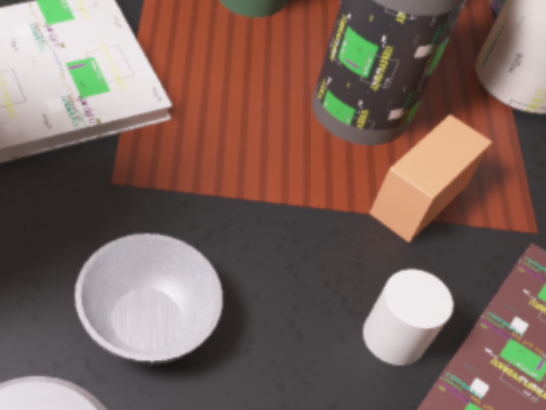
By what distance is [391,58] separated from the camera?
0.498 metres

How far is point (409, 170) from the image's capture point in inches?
19.24

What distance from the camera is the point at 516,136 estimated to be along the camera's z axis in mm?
586

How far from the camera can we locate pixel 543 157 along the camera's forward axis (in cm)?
57.9

